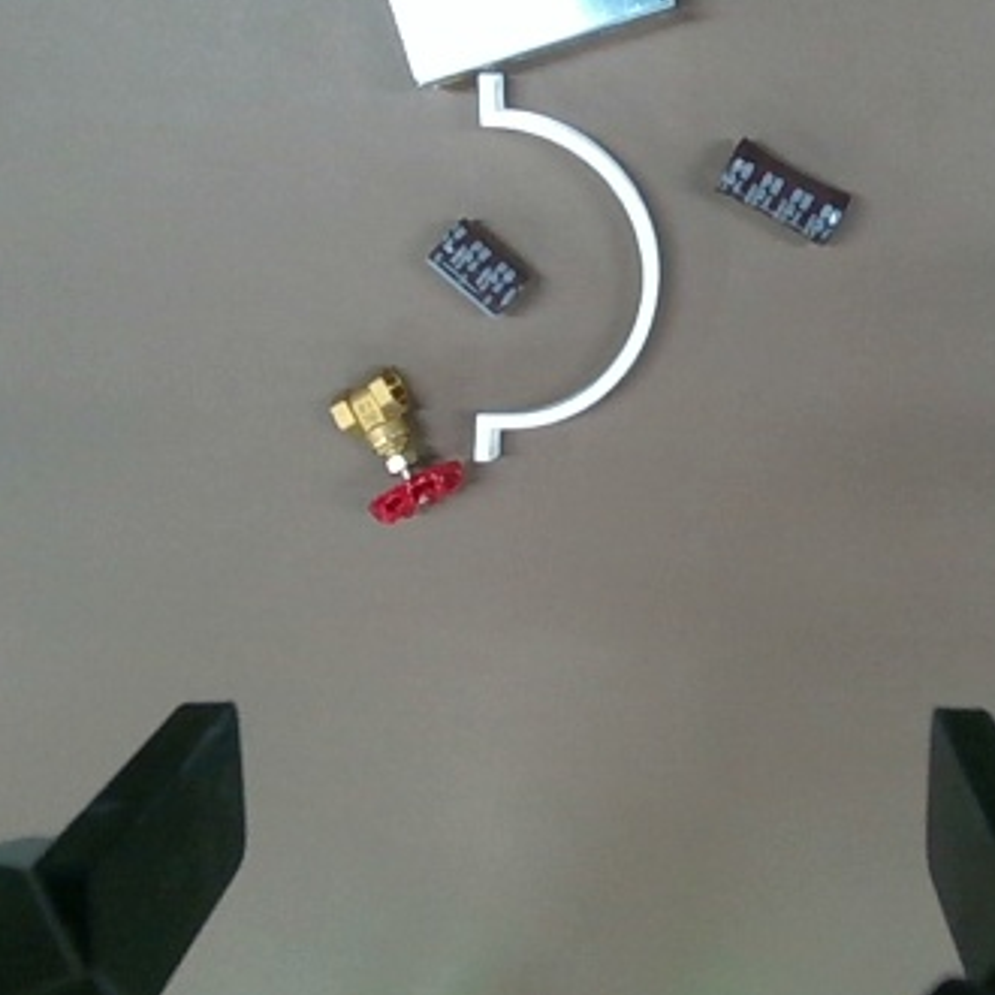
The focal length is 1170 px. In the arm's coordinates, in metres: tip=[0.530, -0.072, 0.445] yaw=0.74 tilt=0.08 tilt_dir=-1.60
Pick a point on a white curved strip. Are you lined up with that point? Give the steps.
White curved strip: pixel (499, 119)
Where the gripper would land: (685, 324)
Offset right in the image ≈ -0.090 m
Offset up in the image ≈ 0.106 m
Image right, in the arm's axes = (cos(yaw), sin(yaw)) = (cos(0.74), sin(0.74)) = (0.738, 0.674)
Image up, in the arm's axes = (-sin(yaw), cos(yaw)) = (-0.674, 0.738)
Move = offset right * image right + offset up * image up = -0.090 * (0.738, 0.674) + 0.106 * (-0.674, 0.738) = (-0.138, 0.018) m
New position = tip + move = (0.530, -0.072) + (-0.138, 0.018) = (0.392, -0.054) m
Length of the move = sqrt((-0.138)^2 + 0.018^2) = 0.139 m
Lined up (within 0.02 m)? 0.139 >= 0.02, so no
